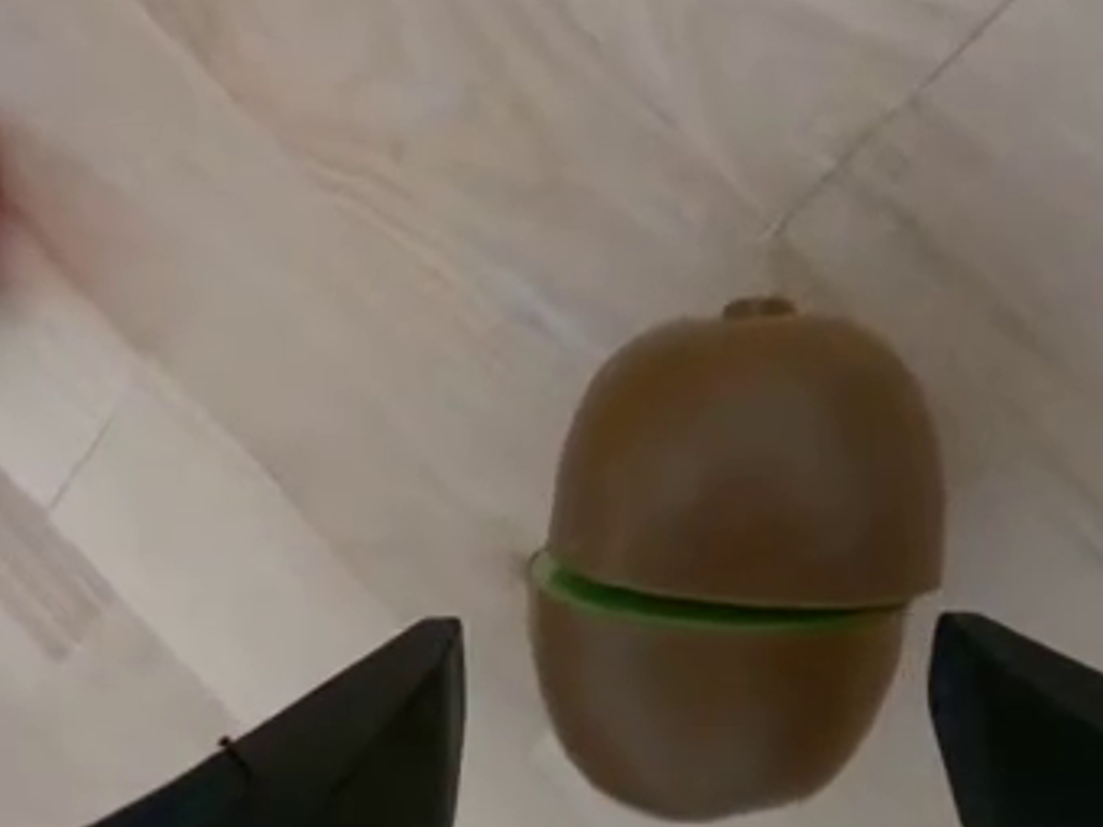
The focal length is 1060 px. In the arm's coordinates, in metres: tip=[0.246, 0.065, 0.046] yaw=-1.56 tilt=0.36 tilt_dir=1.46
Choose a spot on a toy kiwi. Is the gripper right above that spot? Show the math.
Toy kiwi: at (738, 559)
Spot straight below the gripper: (717, 622)
Error right in the picture ~ 0.001 m
Error up in the picture ~ 0.007 m
Picture right, in the arm's axes = (cos(yaw), sin(yaw)) = (cos(-1.56), sin(-1.56)) = (0.011, -1.000)
Picture up, in the arm's axes = (-sin(yaw), cos(yaw)) = (1.000, 0.011)
Move = error right * picture right + error up * picture up = 0.001 * (0.011, -1.000) + 0.007 * (1.000, 0.011) = (0.007, -0.001) m
New position = tip + move = (0.246, 0.065) + (0.007, -0.001) = (0.253, 0.064) m
Length of the move = sqrt(0.007**2 + (-0.001)**2) = 0.007 m
Lined up (within 0.02 m)? 0.007 < 0.02, so yes
